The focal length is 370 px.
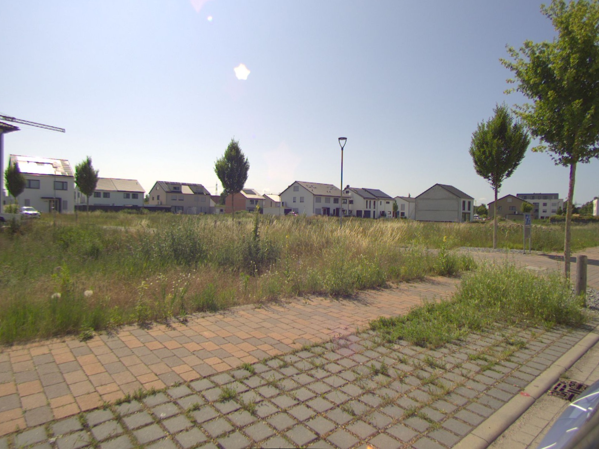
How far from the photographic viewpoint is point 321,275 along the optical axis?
6.66m

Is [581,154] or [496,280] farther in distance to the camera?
[581,154]

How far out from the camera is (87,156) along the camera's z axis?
32.7 meters

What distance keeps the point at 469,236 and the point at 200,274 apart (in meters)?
15.9

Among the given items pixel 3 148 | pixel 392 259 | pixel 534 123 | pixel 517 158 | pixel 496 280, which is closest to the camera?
pixel 496 280

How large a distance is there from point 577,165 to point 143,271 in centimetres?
845

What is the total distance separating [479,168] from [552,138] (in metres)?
9.56

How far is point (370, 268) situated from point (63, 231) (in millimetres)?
15814

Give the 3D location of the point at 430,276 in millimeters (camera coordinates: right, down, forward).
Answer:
(2972, 1139, 8628)

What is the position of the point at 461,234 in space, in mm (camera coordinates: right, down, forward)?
(8037, 501, 18954)

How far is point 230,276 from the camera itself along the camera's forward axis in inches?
267

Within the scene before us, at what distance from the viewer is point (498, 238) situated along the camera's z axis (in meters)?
16.5

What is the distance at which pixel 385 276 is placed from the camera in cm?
777

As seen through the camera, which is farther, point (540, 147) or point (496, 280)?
point (540, 147)

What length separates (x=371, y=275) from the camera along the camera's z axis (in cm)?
741

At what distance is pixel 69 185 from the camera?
5654cm

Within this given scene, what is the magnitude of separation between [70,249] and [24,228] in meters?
7.45

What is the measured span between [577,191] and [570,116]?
1.42 m

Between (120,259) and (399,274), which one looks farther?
(399,274)

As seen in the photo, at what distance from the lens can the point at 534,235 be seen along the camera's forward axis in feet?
57.4

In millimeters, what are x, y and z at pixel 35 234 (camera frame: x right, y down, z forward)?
(-13572, 479, 18534)

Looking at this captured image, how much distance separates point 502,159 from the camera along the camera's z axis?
51.7ft

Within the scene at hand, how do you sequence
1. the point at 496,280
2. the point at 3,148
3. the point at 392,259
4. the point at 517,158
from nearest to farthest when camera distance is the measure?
the point at 496,280
the point at 392,259
the point at 517,158
the point at 3,148
